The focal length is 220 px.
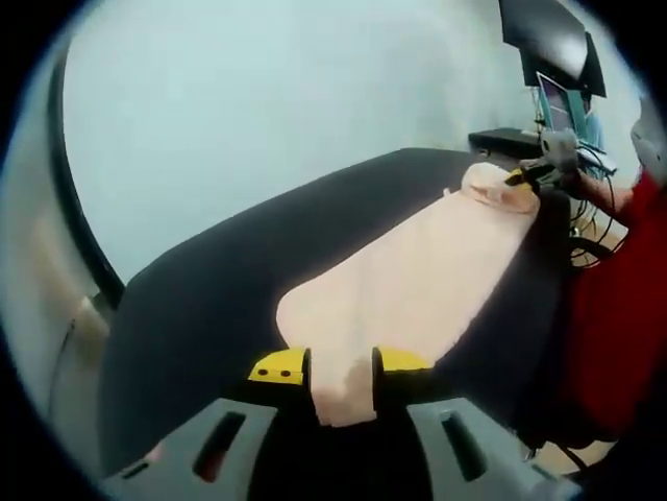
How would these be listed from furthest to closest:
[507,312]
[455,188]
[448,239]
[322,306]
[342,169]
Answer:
[342,169] → [455,188] → [448,239] → [322,306] → [507,312]

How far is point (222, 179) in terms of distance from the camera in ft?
1.777

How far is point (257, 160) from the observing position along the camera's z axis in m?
0.583

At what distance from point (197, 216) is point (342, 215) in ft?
1.432

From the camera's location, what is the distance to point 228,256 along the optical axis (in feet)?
1.219

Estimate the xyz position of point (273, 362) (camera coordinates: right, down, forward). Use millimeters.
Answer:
(-31, 53, 91)

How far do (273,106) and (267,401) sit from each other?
2.291 ft

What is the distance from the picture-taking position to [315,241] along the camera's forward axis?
34.1 centimetres

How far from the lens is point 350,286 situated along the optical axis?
235 mm

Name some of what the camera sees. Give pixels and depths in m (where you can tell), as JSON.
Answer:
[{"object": "monitor", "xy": [552, 52]}, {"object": "dark table", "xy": [208, 303], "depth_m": 0.268}, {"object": "red sleeve", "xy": [623, 205]}, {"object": "towel", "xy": [417, 287], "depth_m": 0.210}]

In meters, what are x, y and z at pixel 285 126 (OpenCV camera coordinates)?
(-0.166, -0.379, 0.585)

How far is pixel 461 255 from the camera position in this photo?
0.231 m

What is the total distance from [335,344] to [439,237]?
0.628ft

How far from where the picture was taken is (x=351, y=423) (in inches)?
4.60

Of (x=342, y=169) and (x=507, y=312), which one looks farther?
(x=342, y=169)

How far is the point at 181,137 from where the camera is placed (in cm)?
42.1

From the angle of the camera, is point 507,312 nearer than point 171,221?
Yes

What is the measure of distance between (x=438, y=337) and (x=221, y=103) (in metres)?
0.691
